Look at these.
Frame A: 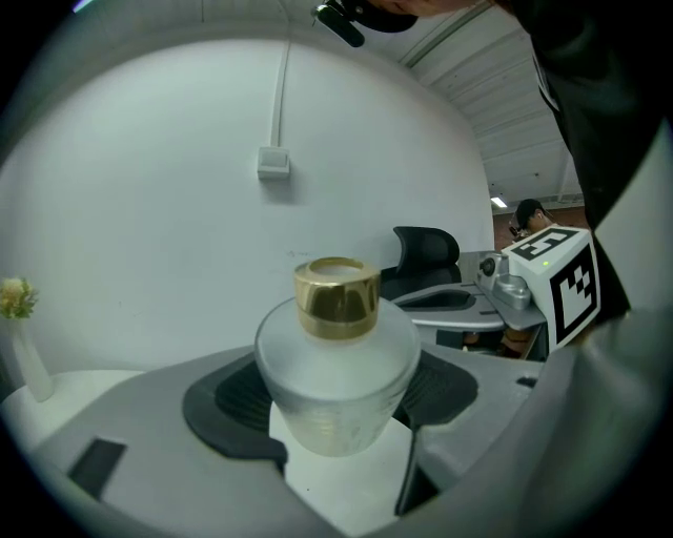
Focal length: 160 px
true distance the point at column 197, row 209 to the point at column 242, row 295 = 27.1 cm.
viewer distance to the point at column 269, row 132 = 39.2 cm.
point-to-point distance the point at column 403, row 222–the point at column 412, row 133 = 52.5 cm.
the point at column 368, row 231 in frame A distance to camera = 53.2 cm.
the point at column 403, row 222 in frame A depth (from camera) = 59.5 cm.
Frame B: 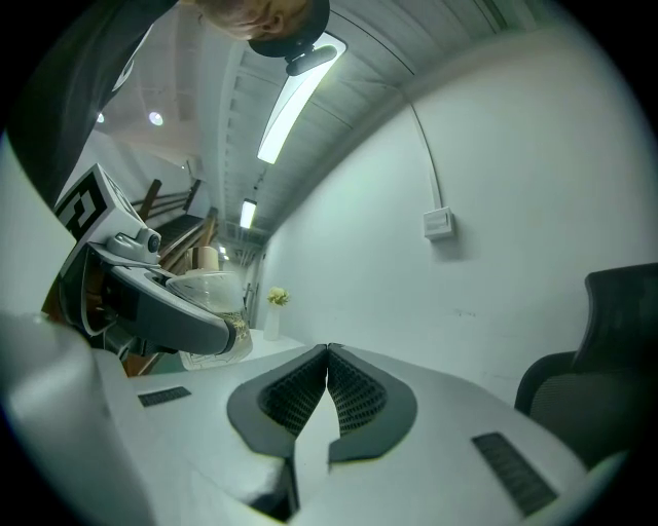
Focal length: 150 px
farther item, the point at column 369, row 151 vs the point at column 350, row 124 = The point at column 350, row 124.
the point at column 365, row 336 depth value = 59.6 cm.
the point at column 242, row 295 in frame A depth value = 39.2 cm.
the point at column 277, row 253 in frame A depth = 42.5 cm.
